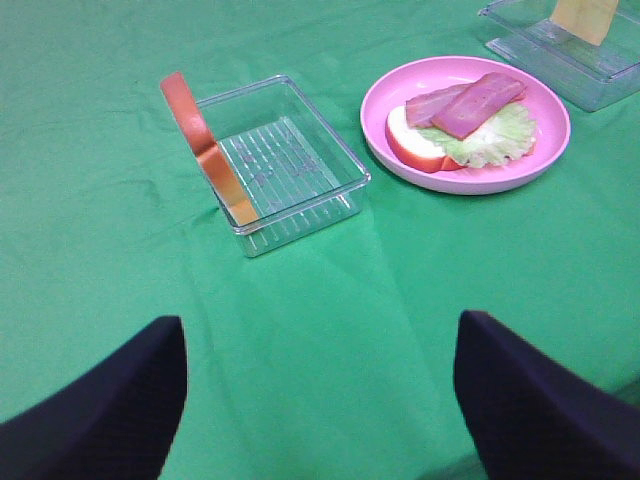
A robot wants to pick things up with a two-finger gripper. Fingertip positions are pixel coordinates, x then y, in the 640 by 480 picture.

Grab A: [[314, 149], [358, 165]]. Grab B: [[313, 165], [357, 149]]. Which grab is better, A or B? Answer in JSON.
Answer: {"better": "B", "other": "slips"}

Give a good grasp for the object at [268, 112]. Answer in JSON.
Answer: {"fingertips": [[304, 156], [347, 137]]}

